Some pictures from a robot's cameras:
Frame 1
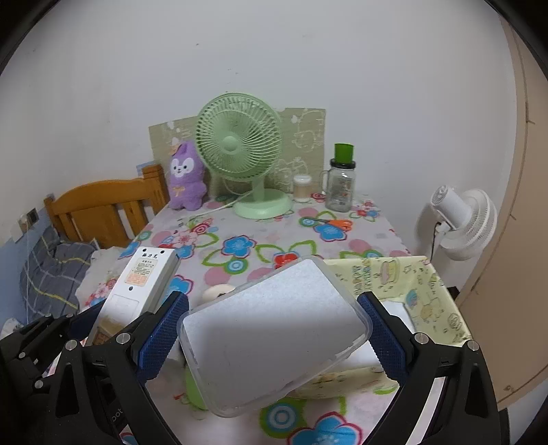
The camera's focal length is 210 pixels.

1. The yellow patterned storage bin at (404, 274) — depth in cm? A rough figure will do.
27
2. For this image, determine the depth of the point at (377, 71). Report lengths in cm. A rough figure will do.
45
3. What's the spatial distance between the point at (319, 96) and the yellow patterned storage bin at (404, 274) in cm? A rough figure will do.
55
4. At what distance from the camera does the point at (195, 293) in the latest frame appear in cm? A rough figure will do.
35
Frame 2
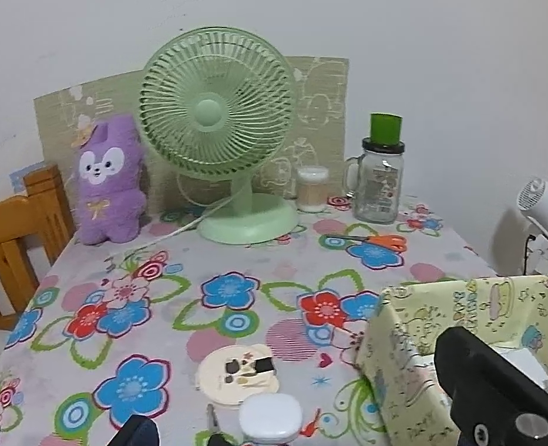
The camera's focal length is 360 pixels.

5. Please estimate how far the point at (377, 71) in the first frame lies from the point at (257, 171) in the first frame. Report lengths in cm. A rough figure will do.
52
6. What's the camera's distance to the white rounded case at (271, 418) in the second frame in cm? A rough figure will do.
26
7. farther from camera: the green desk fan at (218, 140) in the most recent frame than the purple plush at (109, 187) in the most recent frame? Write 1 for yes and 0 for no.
0
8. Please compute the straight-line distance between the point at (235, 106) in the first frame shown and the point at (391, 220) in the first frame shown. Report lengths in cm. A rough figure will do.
70
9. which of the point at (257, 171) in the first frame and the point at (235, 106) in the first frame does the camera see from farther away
point at (257, 171) in the first frame
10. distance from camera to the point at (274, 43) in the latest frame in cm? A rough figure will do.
61
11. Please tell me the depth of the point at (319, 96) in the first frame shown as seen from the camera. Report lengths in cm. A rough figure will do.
53
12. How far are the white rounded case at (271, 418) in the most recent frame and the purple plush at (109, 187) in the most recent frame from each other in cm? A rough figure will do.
47
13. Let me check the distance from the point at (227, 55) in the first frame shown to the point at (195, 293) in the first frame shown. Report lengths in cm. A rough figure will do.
66
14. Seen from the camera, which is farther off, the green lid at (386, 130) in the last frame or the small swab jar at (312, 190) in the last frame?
small swab jar
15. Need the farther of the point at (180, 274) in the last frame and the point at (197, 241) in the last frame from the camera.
point at (197, 241) in the last frame
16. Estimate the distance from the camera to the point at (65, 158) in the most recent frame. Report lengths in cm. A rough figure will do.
63
